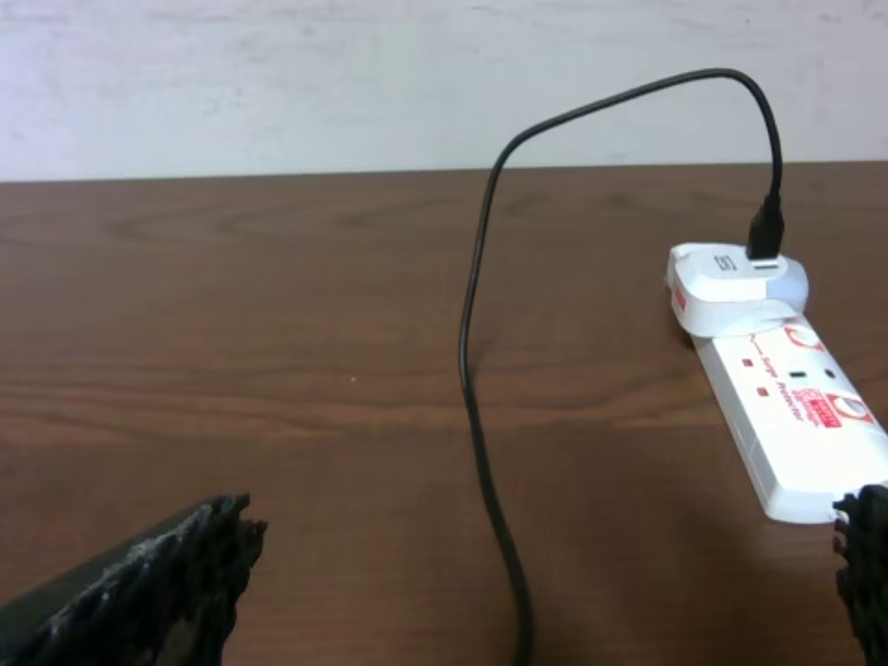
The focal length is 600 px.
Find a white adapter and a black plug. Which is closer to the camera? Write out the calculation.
White adapter: pixel (816, 446), depth: about 25.9 cm
Black plug: pixel (766, 230), depth: about 31.8 cm
Comparison: 25.9 < 31.8
Answer: white adapter
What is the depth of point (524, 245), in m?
0.460
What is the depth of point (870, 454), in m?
0.253
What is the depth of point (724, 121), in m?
0.568
